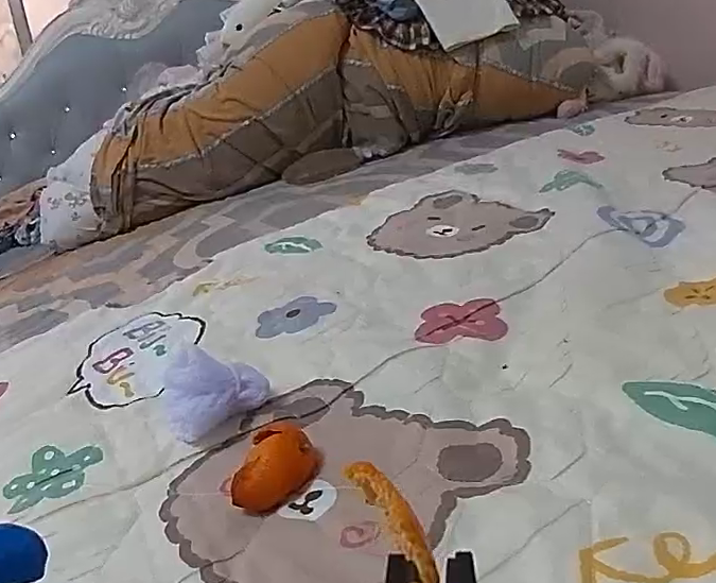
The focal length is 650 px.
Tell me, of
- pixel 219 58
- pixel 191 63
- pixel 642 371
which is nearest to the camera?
pixel 642 371

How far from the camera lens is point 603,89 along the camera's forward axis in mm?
1526

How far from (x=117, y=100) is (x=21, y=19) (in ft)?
1.888

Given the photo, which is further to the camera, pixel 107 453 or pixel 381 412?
pixel 107 453

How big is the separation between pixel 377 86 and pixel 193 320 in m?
0.878

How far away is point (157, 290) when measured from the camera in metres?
0.850

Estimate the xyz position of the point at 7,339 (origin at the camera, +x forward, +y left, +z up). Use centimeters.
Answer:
(93.8, 56.2, -5.3)

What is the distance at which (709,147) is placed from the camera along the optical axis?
94.9 centimetres

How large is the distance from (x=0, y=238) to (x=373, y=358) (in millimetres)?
1641

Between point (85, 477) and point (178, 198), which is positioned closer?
point (85, 477)

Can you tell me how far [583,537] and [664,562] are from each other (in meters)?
0.044

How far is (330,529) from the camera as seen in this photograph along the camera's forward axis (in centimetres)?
34.8

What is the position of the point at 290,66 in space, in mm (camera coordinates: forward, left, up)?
(1379, 156, 499)

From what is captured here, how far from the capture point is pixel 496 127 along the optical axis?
149.1 centimetres

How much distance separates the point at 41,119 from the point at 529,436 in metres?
2.050

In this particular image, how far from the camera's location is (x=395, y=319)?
0.591 metres

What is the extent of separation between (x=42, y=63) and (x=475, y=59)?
1430mm

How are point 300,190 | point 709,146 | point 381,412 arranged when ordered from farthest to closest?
point 300,190, point 709,146, point 381,412

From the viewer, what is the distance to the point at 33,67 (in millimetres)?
1909

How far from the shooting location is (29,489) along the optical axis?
1.548ft

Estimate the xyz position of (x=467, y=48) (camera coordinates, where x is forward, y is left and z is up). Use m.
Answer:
(1.395, -0.231, 0.557)

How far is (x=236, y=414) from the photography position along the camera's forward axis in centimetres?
49.7

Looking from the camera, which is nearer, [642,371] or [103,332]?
[642,371]
